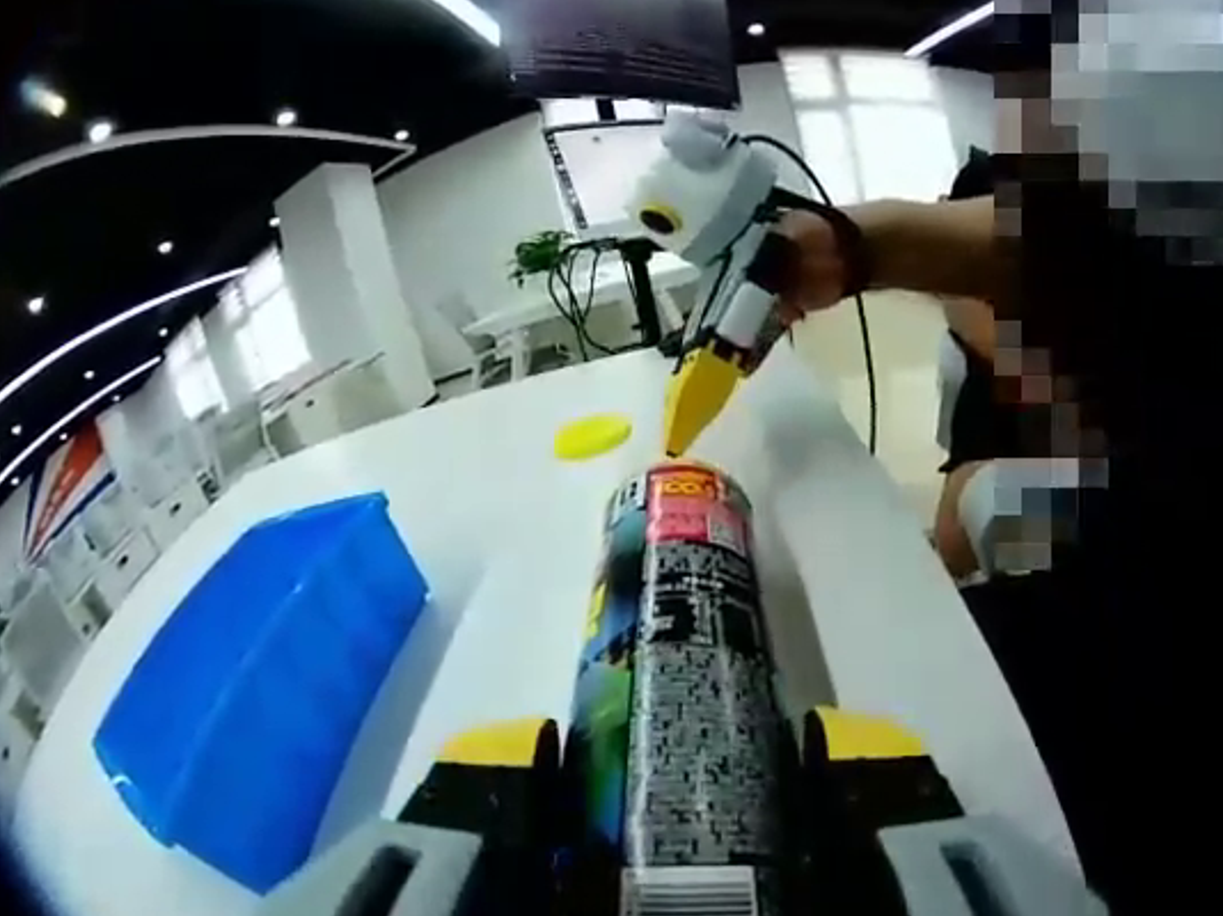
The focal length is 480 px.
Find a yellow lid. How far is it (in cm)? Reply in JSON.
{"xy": [589, 436], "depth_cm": 42.6}
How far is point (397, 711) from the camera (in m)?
0.193
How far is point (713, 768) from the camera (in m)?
0.084
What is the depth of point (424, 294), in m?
4.233
